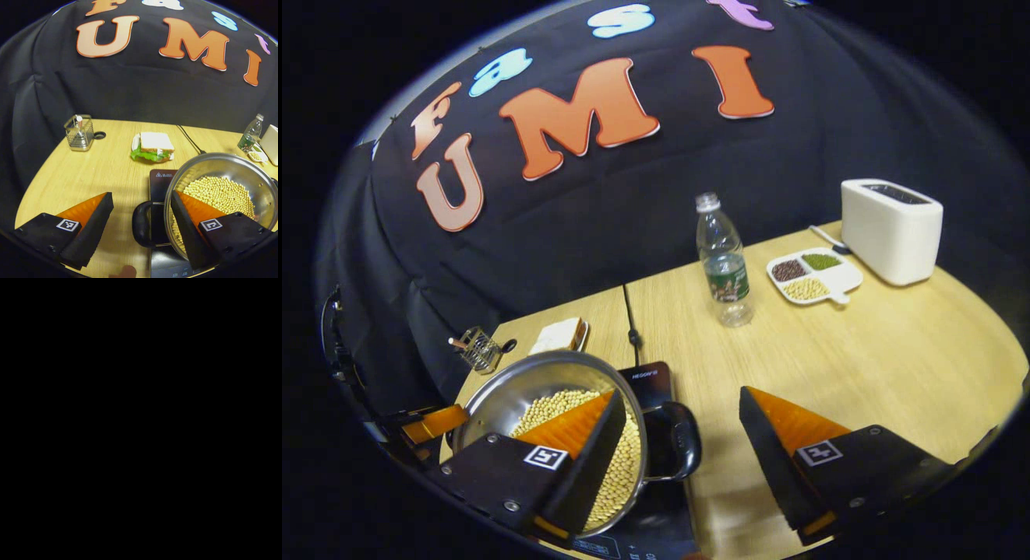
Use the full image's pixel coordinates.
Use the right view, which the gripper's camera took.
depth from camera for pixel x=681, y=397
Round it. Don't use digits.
twelve inches
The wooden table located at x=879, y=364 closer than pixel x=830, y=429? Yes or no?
no
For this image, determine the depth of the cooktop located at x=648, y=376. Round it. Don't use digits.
eleven inches
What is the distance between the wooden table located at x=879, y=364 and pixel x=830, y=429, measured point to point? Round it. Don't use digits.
ten inches
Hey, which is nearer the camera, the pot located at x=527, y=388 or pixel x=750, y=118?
the pot located at x=527, y=388
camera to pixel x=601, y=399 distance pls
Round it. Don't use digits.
five inches
